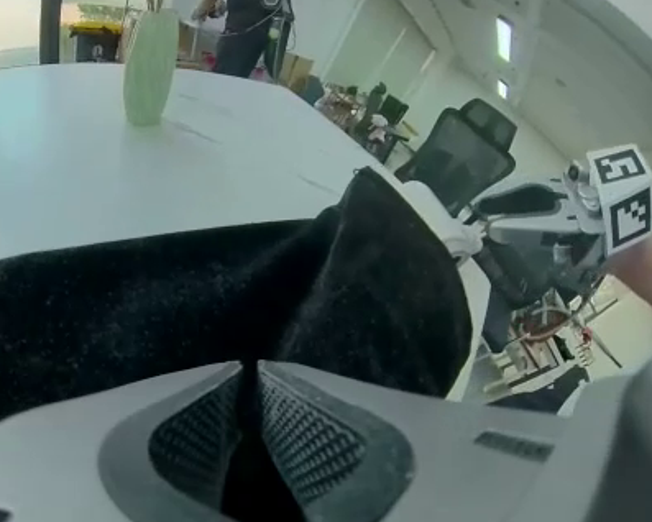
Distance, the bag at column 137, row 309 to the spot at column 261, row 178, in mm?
204
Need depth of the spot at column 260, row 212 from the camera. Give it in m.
0.231
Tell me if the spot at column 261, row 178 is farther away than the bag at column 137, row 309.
Yep
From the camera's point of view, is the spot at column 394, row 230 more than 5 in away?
Yep
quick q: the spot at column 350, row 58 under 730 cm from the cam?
Yep
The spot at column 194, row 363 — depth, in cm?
11.7
